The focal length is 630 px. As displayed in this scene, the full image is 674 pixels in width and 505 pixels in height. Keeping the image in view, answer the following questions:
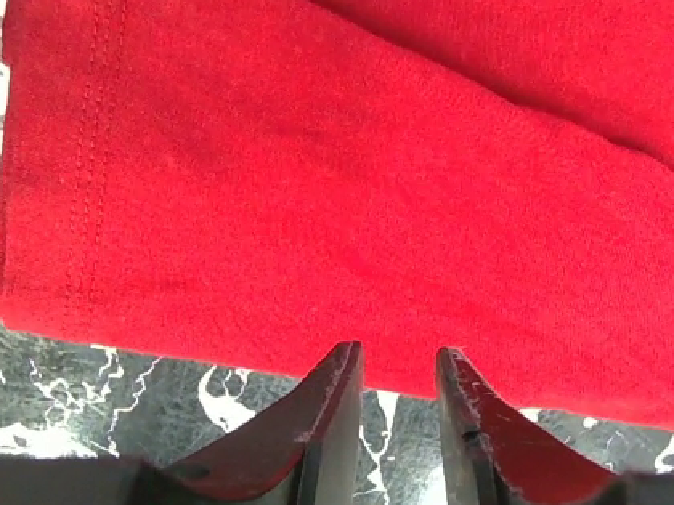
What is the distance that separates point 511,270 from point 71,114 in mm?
148

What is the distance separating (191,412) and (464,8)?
0.567 ft

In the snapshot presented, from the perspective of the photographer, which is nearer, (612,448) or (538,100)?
(538,100)

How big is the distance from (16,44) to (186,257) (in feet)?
0.235

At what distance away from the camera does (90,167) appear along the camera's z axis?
184 millimetres

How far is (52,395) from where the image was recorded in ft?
0.765

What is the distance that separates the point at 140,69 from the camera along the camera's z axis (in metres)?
0.177

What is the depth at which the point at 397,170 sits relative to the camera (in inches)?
7.76

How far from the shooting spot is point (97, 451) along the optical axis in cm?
24.5

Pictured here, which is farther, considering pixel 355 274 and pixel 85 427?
pixel 85 427

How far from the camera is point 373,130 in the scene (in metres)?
0.188

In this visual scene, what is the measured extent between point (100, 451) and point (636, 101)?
0.231 m

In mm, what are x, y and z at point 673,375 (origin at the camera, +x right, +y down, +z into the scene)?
(144, 53, 252)

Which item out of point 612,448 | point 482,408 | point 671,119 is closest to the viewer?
point 482,408

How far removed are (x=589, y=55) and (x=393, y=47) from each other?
6.6cm

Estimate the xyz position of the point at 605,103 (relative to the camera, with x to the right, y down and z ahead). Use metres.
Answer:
(0.088, -0.049, 0.197)

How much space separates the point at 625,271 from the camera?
0.230m

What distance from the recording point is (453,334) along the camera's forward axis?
23.1cm

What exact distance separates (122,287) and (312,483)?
136mm

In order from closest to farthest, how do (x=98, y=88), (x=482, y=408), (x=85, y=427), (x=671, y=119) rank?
(x=482, y=408) → (x=98, y=88) → (x=671, y=119) → (x=85, y=427)

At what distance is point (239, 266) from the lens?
205 millimetres

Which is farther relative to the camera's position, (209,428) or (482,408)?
(209,428)

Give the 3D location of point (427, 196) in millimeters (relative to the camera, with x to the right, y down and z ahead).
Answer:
(30, -18, 204)
